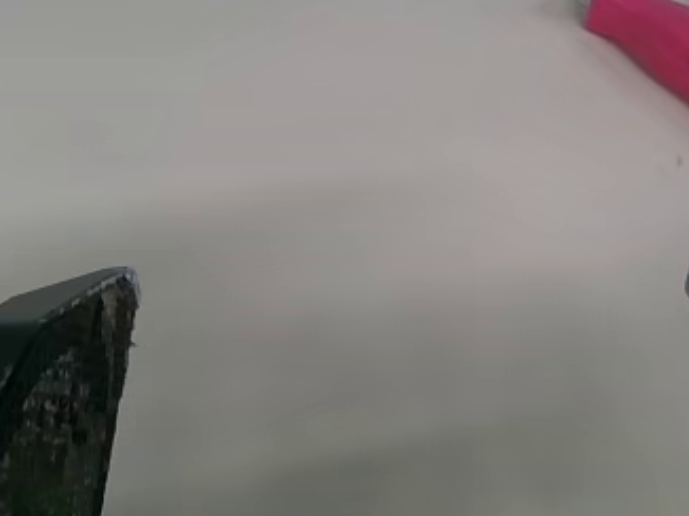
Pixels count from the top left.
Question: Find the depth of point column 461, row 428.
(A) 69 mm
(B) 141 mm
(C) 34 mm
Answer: B

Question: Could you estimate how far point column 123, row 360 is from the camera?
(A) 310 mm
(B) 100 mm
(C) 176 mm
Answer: B

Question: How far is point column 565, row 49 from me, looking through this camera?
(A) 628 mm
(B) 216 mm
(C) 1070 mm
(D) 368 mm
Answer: B

